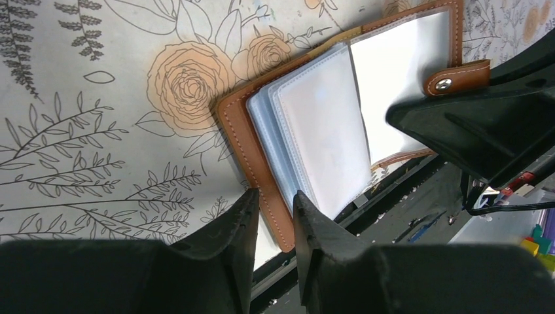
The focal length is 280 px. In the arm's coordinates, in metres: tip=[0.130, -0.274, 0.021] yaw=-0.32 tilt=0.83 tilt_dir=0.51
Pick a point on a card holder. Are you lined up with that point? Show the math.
Card holder: pixel (233, 116)
Going straight down, the gripper lands at: (268, 191)
Offset right in the image ~ -0.019 m
Offset up in the image ~ 0.043 m
Image right, in the arm's axes = (cos(yaw), sin(yaw)) = (cos(-0.32), sin(-0.32)) = (0.949, -0.315)
Image up, in the arm's axes = (-sin(yaw), cos(yaw)) = (0.315, 0.949)
Move = offset right * image right + offset up * image up = -0.019 * (0.949, -0.315) + 0.043 * (0.315, 0.949) = (-0.004, 0.047) m
New position = tip + move = (0.130, -0.274) + (-0.004, 0.047) = (0.126, -0.227) m
Length of the move = sqrt((-0.004)**2 + 0.047**2) = 0.047 m
Lined up (within 0.02 m)? 0.047 >= 0.02, so no
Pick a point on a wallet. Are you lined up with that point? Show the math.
Wallet: pixel (313, 137)
Going straight down, the gripper lands at: (268, 191)
Offset right in the image ~ 0.022 m
Offset up in the image ~ 0.029 m
Image right, in the arm's axes = (cos(yaw), sin(yaw)) = (cos(-0.32), sin(-0.32)) = (0.949, -0.315)
Image up, in the arm's axes = (-sin(yaw), cos(yaw)) = (0.315, 0.949)
Move = offset right * image right + offset up * image up = 0.022 * (0.949, -0.315) + 0.029 * (0.315, 0.949) = (0.030, 0.021) m
New position = tip + move = (0.130, -0.274) + (0.030, 0.021) = (0.160, -0.253) m
Length of the move = sqrt(0.030**2 + 0.021**2) = 0.037 m
Lined up (within 0.02 m)? 0.037 >= 0.02, so no
